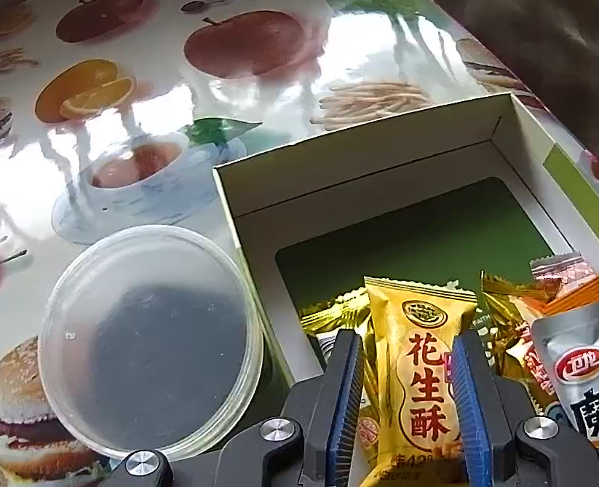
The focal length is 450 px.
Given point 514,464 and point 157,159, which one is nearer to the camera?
point 514,464

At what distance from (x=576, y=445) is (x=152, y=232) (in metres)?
0.12

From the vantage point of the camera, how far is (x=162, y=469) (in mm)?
74

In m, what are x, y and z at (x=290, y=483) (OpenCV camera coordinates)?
(-0.004, 0.043, 0.072)

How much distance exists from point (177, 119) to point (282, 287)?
124mm

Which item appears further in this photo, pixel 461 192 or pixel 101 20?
pixel 101 20

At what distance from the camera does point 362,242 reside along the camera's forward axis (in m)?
0.19

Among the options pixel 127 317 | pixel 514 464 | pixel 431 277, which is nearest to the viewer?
pixel 514 464

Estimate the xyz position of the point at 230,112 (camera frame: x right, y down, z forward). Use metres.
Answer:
(-0.041, -0.072, 0.244)

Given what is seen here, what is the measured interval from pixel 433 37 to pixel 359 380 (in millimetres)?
256

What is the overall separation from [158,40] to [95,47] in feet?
0.18

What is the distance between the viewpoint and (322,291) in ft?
0.59

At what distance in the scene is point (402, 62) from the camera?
0.861 ft

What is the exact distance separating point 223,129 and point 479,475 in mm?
210

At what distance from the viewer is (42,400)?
164 mm

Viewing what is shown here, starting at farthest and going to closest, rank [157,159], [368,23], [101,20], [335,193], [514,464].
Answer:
[101,20], [368,23], [157,159], [335,193], [514,464]

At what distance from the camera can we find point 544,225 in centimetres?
19.2

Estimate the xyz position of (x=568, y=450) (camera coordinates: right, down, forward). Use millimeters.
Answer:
(46, 38, 63)

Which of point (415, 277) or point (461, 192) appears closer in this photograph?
point (415, 277)

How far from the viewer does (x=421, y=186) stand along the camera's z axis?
20.6 cm

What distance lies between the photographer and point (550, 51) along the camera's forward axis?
1.405 feet

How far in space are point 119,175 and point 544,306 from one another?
0.21 meters

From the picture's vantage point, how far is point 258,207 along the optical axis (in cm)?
19.8
